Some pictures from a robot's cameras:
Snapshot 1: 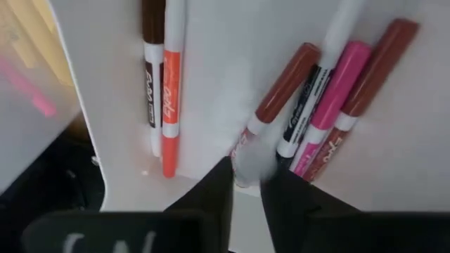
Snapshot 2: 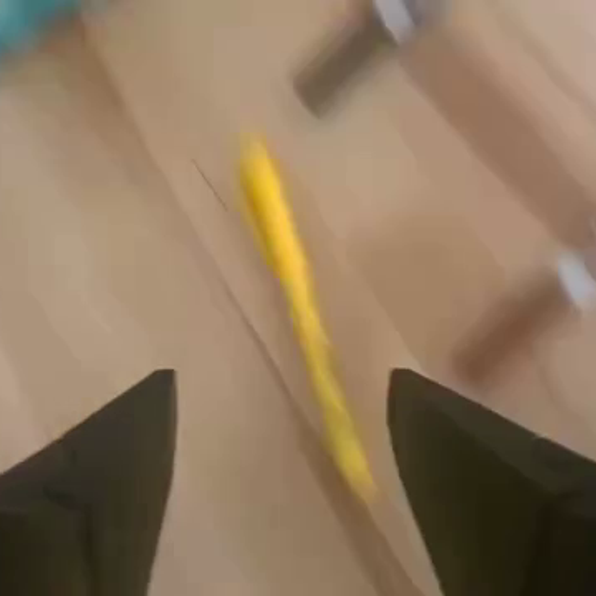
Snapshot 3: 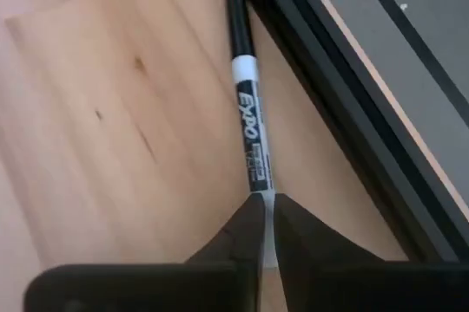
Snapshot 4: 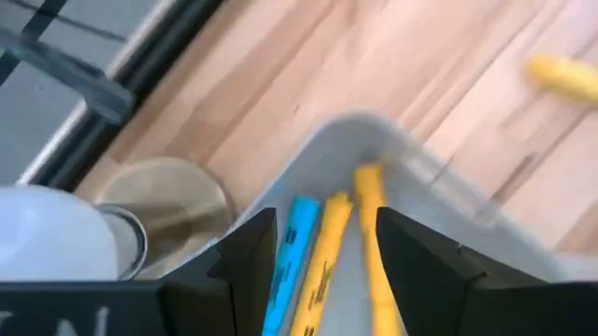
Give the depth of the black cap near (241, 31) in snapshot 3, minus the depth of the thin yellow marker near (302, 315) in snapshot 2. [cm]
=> -7
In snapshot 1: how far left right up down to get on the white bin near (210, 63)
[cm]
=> left by 2, up by 5
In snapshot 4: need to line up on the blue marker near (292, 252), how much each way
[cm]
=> left by 2, down by 7
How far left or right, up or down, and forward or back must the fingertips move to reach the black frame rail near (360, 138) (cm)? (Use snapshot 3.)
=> right by 4, up by 2, forward by 2
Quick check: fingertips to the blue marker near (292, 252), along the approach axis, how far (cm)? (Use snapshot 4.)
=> 8
